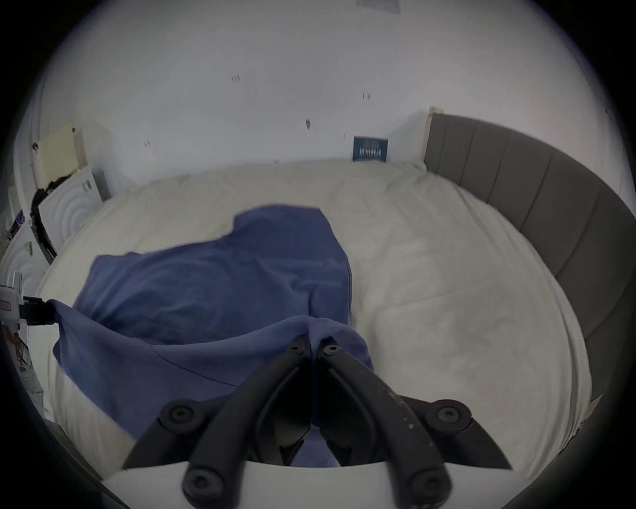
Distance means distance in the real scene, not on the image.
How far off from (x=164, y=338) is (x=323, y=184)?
515 millimetres

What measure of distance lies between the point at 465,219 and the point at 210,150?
1.12 meters

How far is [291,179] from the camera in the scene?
56.6 cm

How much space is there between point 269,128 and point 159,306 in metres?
0.87

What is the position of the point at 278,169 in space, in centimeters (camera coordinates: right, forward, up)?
(-15.9, 68.1, 33.9)

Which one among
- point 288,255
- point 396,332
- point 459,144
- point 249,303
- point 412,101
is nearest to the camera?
point 396,332

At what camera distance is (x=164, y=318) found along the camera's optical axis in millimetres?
199

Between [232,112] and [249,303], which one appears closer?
[249,303]

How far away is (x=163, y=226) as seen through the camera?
0.38 metres

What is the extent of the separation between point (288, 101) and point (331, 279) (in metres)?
0.86

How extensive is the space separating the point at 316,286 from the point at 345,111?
2.831 ft

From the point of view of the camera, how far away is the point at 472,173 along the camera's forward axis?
17.56 inches

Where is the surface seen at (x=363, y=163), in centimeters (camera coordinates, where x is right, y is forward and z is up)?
(20.5, 76.4, 41.3)

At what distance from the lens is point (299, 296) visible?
22.6 cm

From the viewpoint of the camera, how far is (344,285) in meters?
0.24

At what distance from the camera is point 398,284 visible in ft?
0.81

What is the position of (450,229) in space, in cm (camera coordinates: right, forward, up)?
(28.9, 34.2, 5.6)

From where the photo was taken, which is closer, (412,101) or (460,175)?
(460,175)

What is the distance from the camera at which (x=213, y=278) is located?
25.4 centimetres

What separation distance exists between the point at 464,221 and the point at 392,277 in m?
0.29

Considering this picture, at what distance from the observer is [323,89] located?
635 mm

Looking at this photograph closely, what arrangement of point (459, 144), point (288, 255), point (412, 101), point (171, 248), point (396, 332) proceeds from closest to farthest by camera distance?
1. point (396, 332)
2. point (288, 255)
3. point (171, 248)
4. point (459, 144)
5. point (412, 101)

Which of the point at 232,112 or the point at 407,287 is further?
the point at 232,112
